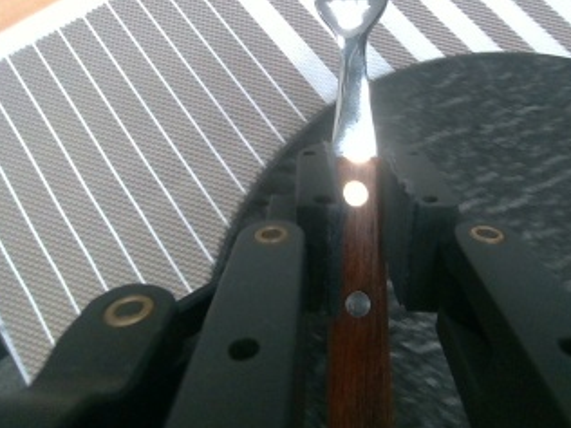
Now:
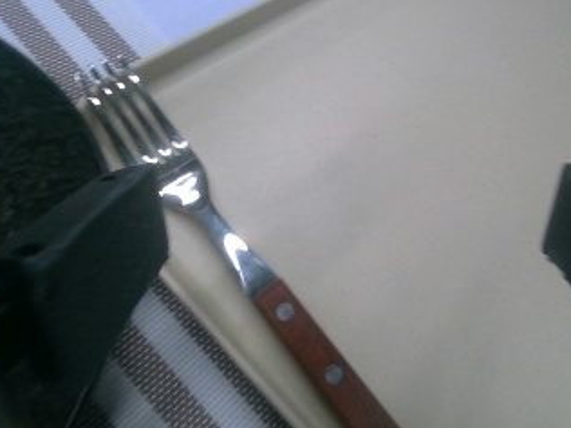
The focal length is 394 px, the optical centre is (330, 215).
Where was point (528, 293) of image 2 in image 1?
out of view
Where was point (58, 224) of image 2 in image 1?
on the gripper
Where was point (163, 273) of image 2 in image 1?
out of view
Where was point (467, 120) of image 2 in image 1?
out of view
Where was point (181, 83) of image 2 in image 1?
out of view
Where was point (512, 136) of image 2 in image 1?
out of view
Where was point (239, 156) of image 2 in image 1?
out of view
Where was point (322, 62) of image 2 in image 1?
out of view
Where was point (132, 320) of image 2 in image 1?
out of view
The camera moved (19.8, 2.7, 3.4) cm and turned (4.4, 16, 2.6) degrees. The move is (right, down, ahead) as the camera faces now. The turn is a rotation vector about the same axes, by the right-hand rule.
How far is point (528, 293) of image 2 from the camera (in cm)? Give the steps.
Same point in image 1: out of view, so can't triangulate
Estimated depth ≈ 17.4 cm
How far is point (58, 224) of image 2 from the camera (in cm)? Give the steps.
Same point in image 1: it moves with the camera, so can't triangulate
Estimated depth ≈ 6.4 cm
